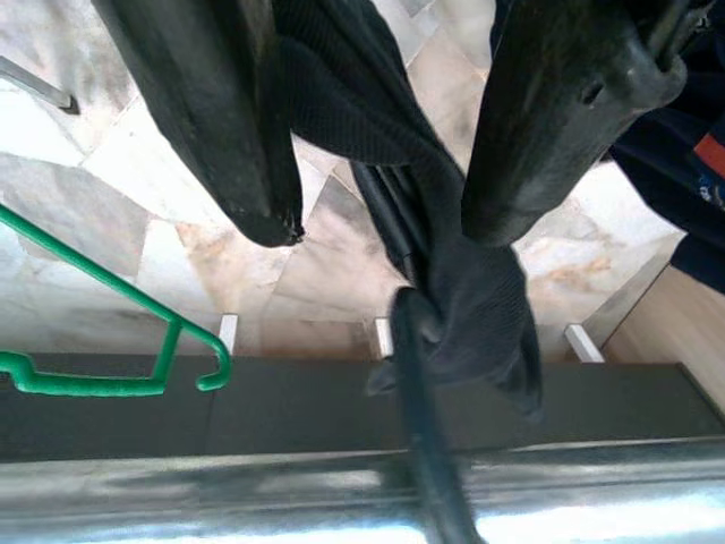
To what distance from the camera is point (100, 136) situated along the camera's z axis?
87.1 cm

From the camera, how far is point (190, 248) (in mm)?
1054

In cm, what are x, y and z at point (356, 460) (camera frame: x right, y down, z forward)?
(-0.1, 3.8, 9.4)

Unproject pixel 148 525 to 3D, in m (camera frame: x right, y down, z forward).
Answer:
(-0.041, 0.046, 0.085)

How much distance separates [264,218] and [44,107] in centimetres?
98.9

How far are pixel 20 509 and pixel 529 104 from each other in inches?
4.41

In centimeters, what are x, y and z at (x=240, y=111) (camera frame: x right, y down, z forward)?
(-1.6, -2.3, 6.1)

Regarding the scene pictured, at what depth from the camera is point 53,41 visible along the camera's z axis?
761 millimetres

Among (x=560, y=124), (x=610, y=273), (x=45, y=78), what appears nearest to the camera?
(x=560, y=124)

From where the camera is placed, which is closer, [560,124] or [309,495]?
[560,124]

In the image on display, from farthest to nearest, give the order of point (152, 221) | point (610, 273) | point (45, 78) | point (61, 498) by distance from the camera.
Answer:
1. point (610, 273)
2. point (152, 221)
3. point (45, 78)
4. point (61, 498)

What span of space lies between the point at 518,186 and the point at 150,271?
1146 millimetres

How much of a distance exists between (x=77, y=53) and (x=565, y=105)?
3.150ft

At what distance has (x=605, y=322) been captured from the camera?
4.527ft

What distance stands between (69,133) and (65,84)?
3.70 inches

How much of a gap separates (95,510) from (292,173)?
0.241 ft

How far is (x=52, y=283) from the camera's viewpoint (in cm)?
108.4

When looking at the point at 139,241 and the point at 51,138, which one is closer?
the point at 51,138

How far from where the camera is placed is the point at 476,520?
0.086 m

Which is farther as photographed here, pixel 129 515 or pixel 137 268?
pixel 137 268

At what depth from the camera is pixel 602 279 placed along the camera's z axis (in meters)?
1.253

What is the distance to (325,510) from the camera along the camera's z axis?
8.9 cm

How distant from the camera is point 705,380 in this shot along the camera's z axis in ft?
3.719
